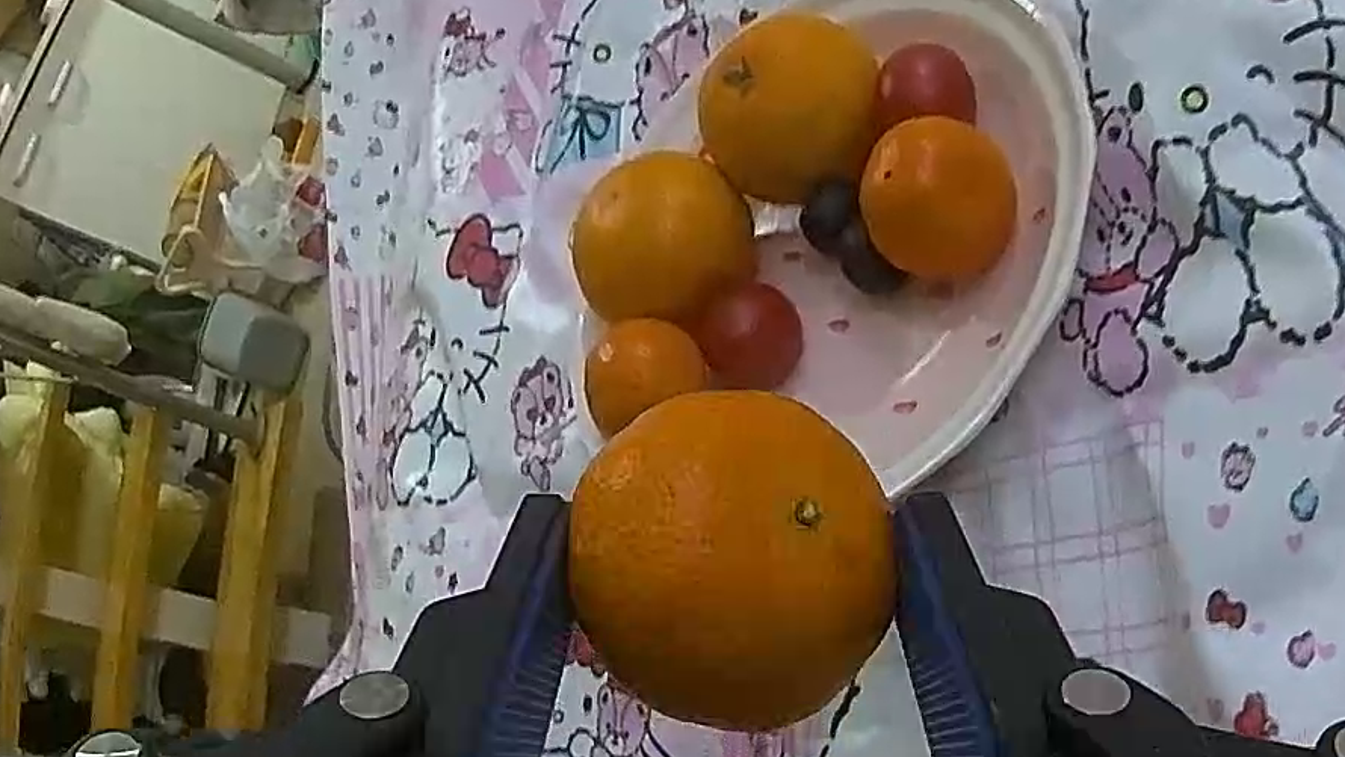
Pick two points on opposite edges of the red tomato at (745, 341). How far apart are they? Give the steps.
True size ≈ 3.2 cm
Opposite edges: (707, 361), (799, 315)
Size in pixels = √((799 − 707)² + (361 − 315)²) = 103 px
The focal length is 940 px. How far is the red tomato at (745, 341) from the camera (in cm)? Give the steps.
Depth = focal length × true size / size in pixels = 940 × 3.2 / 103 = 29.2 cm
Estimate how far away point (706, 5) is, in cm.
37.8
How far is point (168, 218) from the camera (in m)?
2.16
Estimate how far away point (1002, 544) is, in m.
0.22
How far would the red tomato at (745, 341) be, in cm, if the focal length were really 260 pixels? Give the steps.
Depth = focal length × true size / size in pixels = 260 × 3.2 / 103 = 8.1 cm
